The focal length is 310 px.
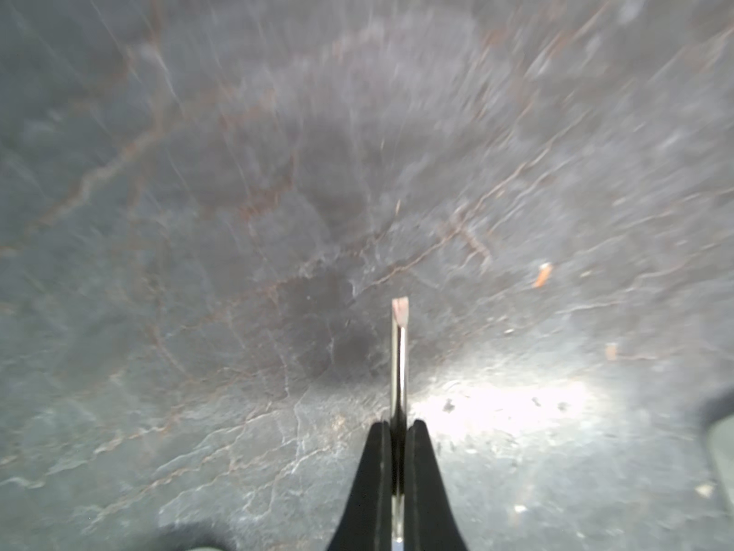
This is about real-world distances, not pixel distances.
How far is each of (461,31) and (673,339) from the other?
0.425 feet

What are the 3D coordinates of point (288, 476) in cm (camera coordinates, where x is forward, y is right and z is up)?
(12.7, -3.0, -7.4)

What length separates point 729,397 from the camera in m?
0.109

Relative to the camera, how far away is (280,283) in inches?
4.48

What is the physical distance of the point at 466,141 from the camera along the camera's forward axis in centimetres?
10.1

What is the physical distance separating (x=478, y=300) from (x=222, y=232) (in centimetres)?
9.4

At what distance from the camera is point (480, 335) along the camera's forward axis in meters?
0.112

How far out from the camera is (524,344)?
11.1 centimetres

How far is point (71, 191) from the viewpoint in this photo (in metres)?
0.114

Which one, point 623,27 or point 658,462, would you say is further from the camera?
point 658,462

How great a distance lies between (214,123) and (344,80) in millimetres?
45

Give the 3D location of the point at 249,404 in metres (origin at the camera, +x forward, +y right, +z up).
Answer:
(0.123, -0.044, -0.046)

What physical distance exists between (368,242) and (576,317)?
8.1 cm

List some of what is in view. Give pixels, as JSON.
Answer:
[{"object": "screwdriver", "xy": [399, 363]}]

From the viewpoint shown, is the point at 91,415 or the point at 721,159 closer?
the point at 721,159

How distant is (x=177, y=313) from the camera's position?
0.119 m

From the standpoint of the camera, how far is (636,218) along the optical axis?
0.329 ft

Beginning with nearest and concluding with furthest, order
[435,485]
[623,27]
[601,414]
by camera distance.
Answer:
[435,485]
[623,27]
[601,414]
